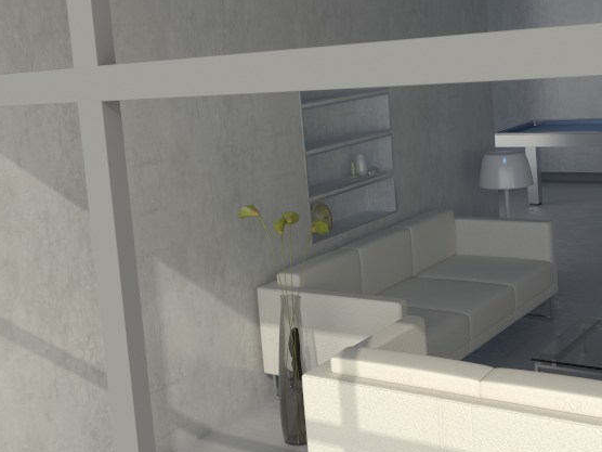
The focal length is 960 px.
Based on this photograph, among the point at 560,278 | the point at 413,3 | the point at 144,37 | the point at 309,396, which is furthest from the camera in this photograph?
the point at 560,278

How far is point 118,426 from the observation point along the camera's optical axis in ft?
4.66

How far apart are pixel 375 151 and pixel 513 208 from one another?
3.80 meters

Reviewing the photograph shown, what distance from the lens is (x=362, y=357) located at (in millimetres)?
3459

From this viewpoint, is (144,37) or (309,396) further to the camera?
(144,37)

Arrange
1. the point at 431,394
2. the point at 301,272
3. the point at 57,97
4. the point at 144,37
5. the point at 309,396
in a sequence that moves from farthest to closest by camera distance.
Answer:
1. the point at 301,272
2. the point at 144,37
3. the point at 309,396
4. the point at 431,394
5. the point at 57,97

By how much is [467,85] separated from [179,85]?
5.70 meters

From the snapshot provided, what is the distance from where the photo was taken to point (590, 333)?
16.4ft

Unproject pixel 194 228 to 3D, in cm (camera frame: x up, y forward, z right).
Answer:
(-1, 442, -49)

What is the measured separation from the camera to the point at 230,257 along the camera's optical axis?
4645 mm

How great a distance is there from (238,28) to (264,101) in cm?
40

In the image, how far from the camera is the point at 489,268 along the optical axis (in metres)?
5.66

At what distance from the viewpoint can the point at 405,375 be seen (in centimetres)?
334

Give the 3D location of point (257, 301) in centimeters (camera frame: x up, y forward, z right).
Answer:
(-38, 484, -22)

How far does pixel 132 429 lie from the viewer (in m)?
1.40

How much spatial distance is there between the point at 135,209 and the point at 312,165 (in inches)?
66.4

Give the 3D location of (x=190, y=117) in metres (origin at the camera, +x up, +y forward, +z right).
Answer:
(0.50, 4.36, -0.51)

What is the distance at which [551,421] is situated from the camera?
9.82 feet

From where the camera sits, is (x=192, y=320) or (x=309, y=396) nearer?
(x=309, y=396)

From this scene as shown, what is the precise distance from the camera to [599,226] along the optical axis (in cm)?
835

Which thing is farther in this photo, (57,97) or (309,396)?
(309,396)

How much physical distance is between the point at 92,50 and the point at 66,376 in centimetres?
274

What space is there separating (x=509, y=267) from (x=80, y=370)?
108 inches
